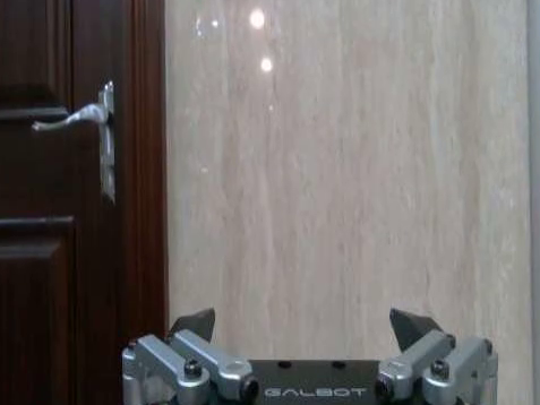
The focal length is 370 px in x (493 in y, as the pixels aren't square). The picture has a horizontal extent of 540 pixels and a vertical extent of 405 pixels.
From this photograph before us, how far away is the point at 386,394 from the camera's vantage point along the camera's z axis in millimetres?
124

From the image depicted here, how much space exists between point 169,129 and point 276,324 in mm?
255

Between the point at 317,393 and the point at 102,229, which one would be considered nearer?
the point at 317,393

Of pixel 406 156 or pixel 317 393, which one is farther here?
pixel 406 156

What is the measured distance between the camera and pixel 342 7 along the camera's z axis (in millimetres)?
514

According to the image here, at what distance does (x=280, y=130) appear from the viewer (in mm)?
517

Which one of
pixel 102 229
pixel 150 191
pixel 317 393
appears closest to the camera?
pixel 317 393

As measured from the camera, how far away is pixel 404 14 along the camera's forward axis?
1.678 ft

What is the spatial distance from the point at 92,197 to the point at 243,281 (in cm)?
29.8

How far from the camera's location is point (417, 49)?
51.1 cm

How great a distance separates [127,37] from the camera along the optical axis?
512mm

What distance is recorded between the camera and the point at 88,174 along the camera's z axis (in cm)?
62.8

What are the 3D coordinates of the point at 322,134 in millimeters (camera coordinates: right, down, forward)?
(75, -73, 515)

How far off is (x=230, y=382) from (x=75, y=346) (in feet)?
2.00

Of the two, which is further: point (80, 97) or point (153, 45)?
point (80, 97)

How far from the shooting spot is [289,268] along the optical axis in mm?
515

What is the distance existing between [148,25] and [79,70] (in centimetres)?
19.9

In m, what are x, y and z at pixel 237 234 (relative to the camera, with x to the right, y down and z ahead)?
(-0.045, 0.033, 0.518)

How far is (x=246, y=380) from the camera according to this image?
124mm

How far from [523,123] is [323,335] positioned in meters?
0.36

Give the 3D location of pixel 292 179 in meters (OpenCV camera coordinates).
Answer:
(0.033, -0.025, 0.516)

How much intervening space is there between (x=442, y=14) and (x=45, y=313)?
2.370 ft

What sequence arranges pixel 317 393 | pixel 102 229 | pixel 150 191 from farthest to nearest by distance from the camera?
pixel 102 229
pixel 150 191
pixel 317 393
